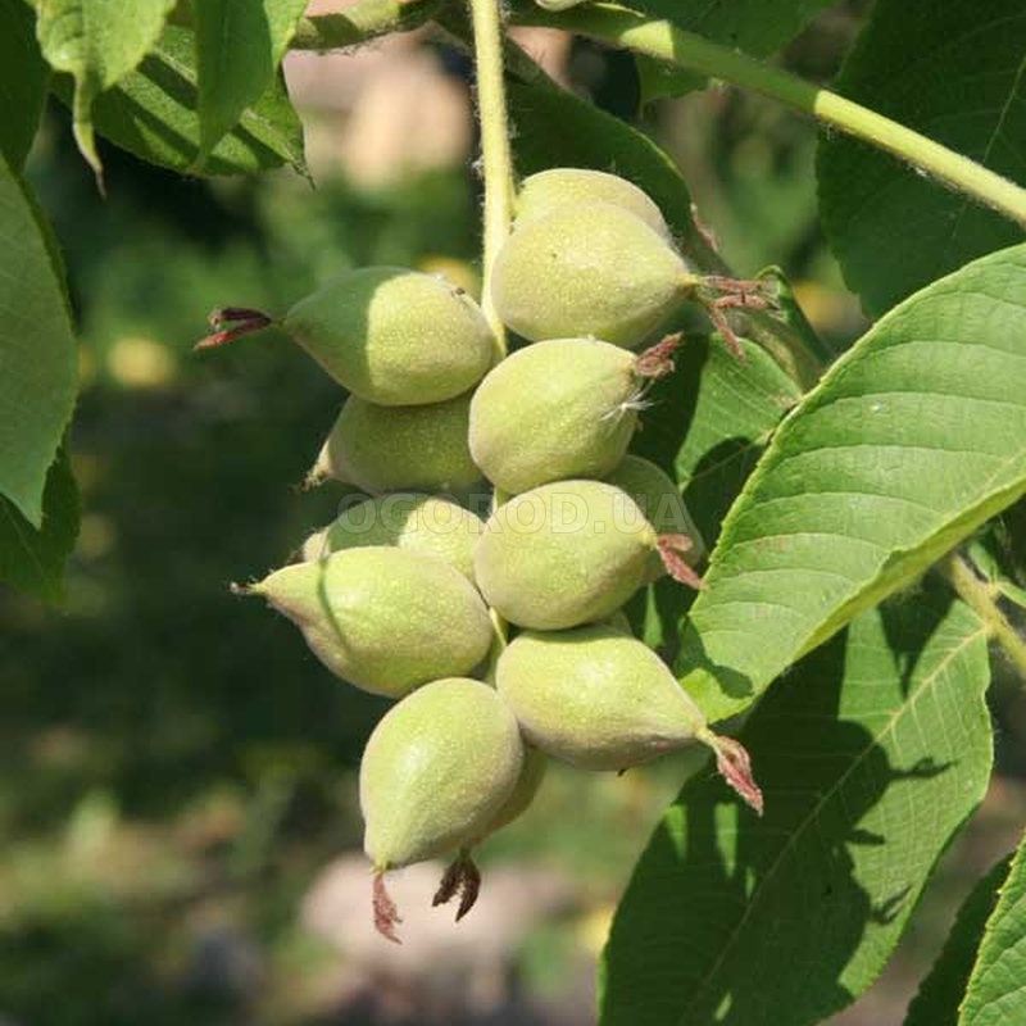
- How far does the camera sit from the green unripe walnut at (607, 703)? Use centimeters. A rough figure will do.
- I'd estimate 46 centimeters.
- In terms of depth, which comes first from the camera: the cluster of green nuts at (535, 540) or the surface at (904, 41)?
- The cluster of green nuts at (535, 540) is the nearer one.
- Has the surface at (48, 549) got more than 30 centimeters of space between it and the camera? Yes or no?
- yes
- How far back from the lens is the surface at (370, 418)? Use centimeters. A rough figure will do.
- It's about 49 centimeters away.
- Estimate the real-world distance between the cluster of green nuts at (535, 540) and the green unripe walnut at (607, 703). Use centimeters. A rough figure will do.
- Just about 3 centimeters.
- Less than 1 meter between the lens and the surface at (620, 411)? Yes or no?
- yes
